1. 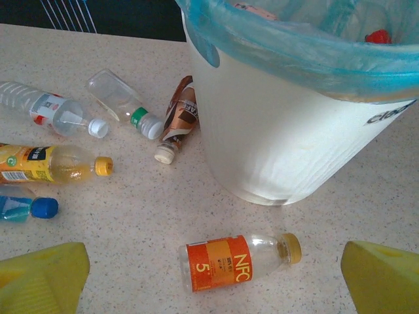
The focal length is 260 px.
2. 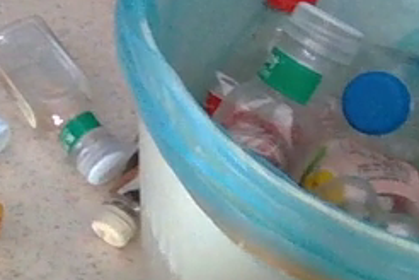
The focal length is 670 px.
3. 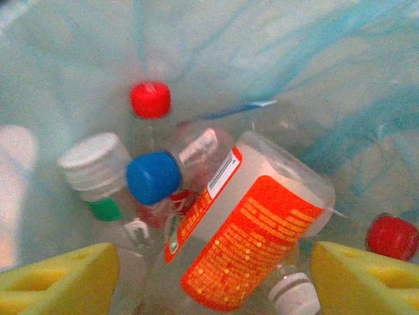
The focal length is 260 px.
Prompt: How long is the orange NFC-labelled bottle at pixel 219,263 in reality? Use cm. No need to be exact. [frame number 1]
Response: 16cm

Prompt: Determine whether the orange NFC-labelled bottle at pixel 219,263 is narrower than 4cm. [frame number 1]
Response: no

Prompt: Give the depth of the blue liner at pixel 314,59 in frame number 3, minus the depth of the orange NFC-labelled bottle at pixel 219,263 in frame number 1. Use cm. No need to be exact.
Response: -10cm

